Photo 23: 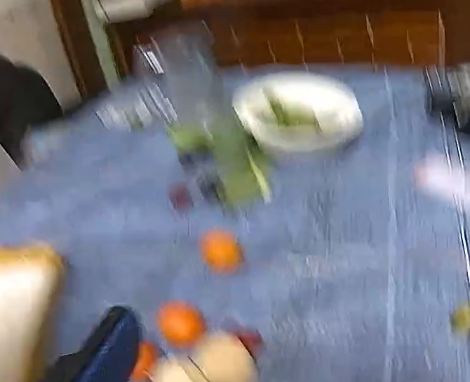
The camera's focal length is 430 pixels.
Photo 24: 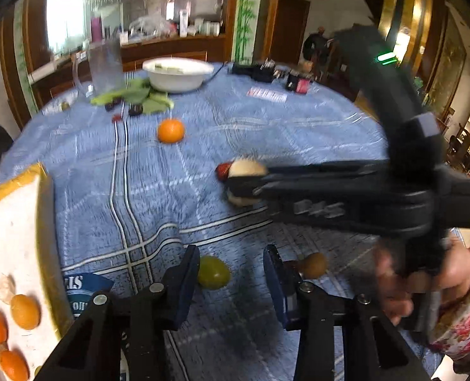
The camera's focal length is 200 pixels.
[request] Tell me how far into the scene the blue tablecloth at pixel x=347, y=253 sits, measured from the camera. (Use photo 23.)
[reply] about 377 millimetres
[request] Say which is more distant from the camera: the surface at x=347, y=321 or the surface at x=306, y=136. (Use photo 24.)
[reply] the surface at x=306, y=136
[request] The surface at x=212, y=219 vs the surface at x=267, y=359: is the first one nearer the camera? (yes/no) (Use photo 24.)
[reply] no
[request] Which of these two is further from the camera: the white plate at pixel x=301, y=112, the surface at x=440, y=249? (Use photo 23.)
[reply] the white plate at pixel x=301, y=112
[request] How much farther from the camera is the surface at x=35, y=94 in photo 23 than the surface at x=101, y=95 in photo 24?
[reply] 1097 millimetres
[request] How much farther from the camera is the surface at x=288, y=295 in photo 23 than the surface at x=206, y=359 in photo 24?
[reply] 263 millimetres
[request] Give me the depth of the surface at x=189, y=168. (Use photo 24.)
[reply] about 211 millimetres
